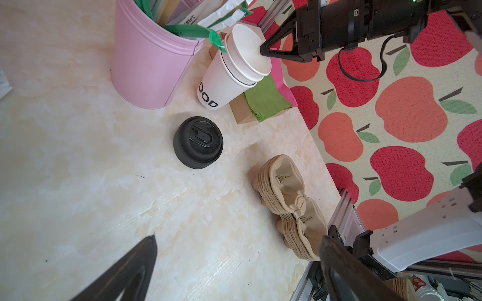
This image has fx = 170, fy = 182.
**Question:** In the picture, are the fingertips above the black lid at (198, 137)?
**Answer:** no

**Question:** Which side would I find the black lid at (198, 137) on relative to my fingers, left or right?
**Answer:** left

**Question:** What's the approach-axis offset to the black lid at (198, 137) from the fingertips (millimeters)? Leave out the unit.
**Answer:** 214

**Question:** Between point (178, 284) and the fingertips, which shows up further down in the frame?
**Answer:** point (178, 284)

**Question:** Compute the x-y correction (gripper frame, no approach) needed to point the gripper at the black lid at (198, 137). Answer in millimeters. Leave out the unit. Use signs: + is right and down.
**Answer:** [-65, 32]

